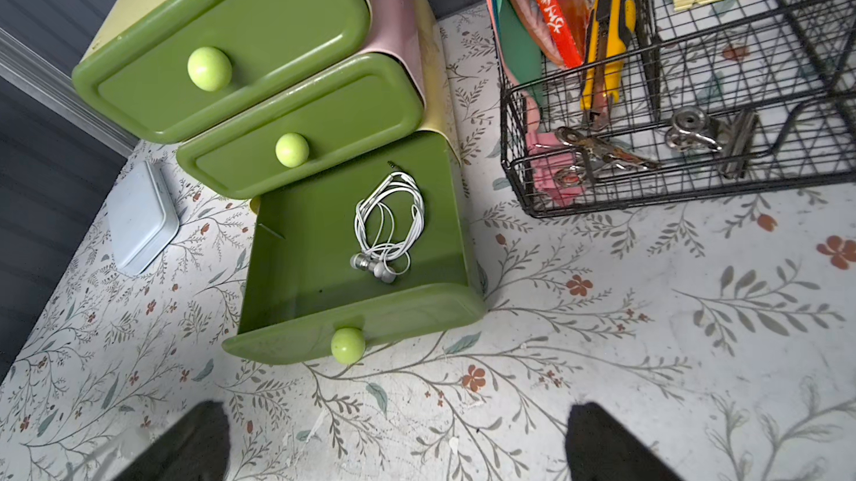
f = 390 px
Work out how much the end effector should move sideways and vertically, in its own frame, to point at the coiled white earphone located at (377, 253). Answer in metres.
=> left 0.023m / down 0.100m
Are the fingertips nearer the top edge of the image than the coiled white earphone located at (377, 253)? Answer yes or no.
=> no
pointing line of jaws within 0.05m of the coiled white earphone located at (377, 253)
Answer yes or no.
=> no
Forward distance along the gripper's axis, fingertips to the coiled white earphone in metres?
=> roughly 0.217m
